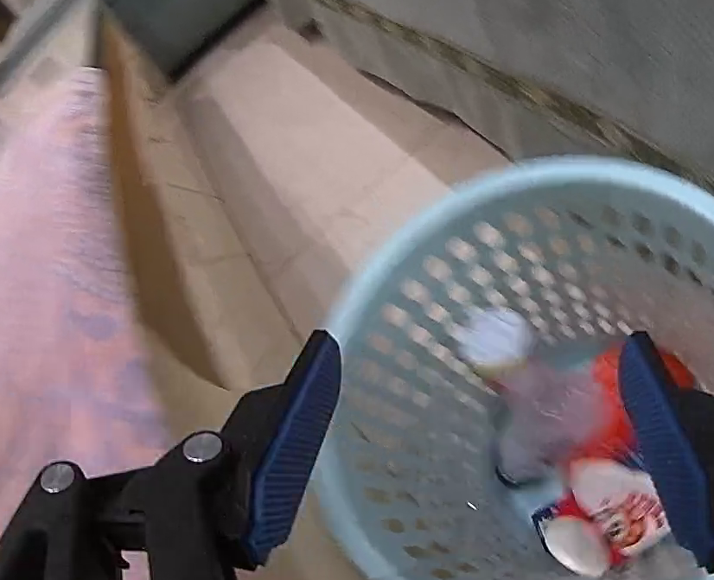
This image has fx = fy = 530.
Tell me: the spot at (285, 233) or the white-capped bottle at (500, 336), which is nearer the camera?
the white-capped bottle at (500, 336)

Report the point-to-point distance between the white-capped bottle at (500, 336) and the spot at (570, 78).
about 19.9 centimeters

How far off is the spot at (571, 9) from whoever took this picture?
about 27.6 centimeters

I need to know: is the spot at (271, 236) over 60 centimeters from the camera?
yes

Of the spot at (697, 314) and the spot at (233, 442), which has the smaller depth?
the spot at (233, 442)

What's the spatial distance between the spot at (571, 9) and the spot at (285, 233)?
about 59.2 centimeters

